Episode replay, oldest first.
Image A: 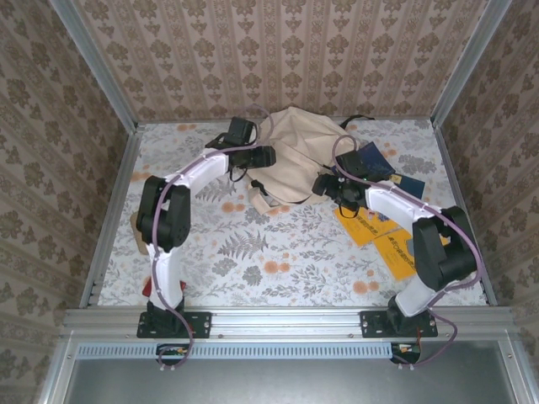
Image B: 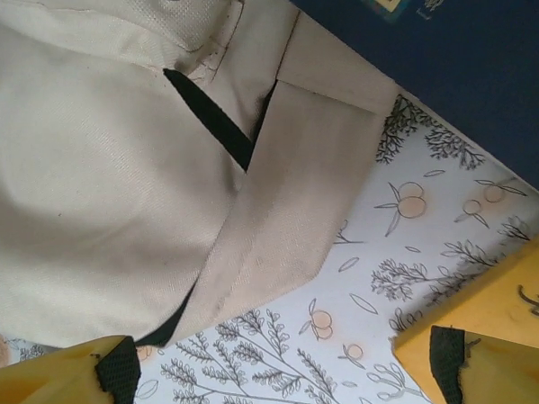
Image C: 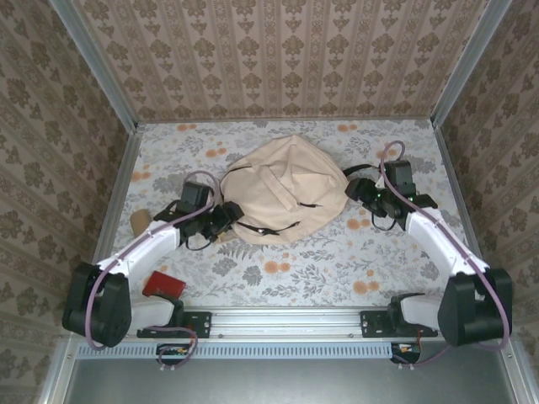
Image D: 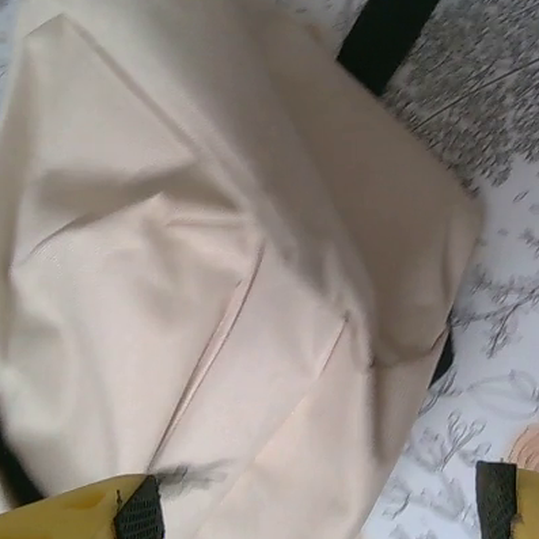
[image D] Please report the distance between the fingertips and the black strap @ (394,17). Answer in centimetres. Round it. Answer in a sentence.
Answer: The black strap @ (394,17) is located 21 centimeters from the end effector's fingertips.
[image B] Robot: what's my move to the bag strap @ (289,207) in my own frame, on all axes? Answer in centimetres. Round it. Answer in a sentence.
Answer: The gripper-frame move from the fingertips to the bag strap @ (289,207) is 0 centimeters to the right, 1 centimeter up and 6 centimeters forward.
